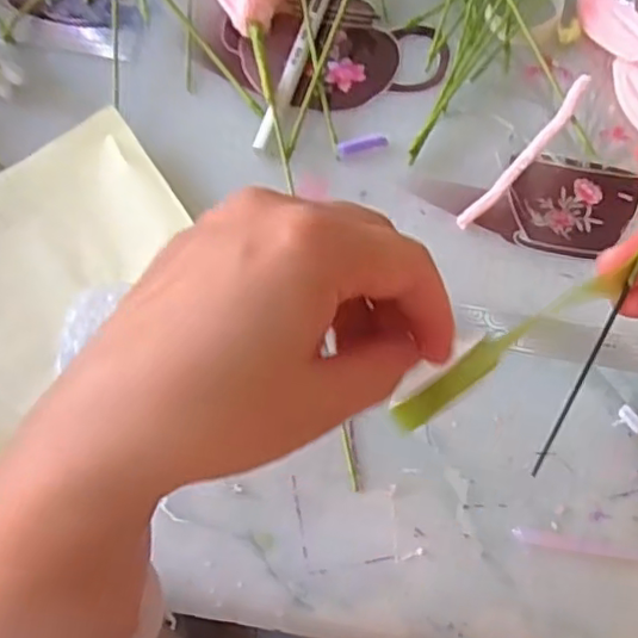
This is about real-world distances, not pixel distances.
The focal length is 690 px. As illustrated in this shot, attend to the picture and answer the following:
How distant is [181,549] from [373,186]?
229 mm

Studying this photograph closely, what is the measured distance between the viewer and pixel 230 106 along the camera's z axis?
45.5 cm

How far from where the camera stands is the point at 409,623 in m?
0.310

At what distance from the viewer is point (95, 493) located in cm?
18.1

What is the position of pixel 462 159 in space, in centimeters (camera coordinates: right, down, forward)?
(8.6, -9.1, 42.1)

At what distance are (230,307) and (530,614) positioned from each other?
222mm

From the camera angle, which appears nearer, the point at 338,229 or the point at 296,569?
the point at 338,229

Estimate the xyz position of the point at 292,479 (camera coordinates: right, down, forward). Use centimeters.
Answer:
(-1.3, 8.2, 35.0)

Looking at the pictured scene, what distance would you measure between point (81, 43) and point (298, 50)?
128 mm

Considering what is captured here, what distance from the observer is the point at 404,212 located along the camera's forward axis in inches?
16.35

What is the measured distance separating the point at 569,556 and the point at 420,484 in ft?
0.270

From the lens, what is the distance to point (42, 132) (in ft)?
1.498

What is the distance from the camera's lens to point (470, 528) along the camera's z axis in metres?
0.325

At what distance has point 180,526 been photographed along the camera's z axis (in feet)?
1.142

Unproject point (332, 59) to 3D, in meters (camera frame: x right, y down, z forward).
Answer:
(0.013, -0.154, 0.463)

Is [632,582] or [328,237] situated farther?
[632,582]

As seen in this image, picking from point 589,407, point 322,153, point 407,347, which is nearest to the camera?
point 407,347

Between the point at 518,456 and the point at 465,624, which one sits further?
the point at 518,456

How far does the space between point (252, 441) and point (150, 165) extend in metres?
0.275

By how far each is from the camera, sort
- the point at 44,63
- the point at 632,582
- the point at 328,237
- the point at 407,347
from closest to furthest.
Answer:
the point at 328,237 < the point at 407,347 < the point at 632,582 < the point at 44,63

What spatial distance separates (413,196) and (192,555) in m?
0.233

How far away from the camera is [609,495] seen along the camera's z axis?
12.71 inches

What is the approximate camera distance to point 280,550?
33.0cm
